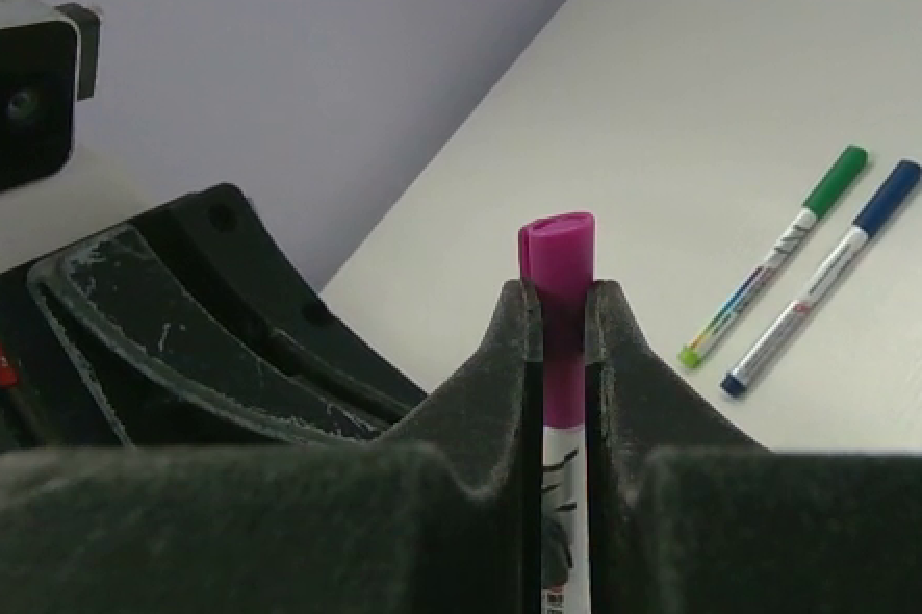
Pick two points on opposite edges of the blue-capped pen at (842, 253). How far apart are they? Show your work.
Real span: about 14.1 cm
Opposite edges: (729, 394), (915, 164)
Span in pixels = sqrt((915 - 729)^2 + (394 - 164)^2) = 296 px
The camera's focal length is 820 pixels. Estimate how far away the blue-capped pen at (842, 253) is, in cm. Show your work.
Distance from the camera = focal length * real span / span in pixels = 820 * 14.1 / 296 = 39.1 cm
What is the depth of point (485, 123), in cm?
73.9
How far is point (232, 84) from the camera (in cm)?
69.0
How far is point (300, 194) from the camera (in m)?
0.741
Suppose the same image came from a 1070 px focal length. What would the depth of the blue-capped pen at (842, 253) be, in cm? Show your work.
Distance from the camera = focal length * real span / span in pixels = 1070 * 14.1 / 296 = 51.0 cm
